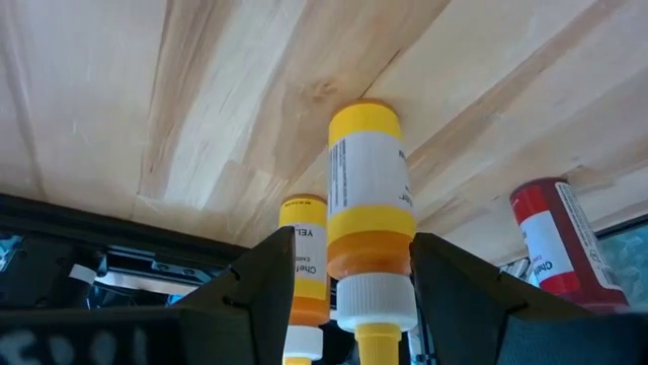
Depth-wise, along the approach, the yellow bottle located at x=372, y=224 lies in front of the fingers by 0.009 metres.
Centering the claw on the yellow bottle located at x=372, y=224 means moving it 0.006 metres right and 0.003 metres up.
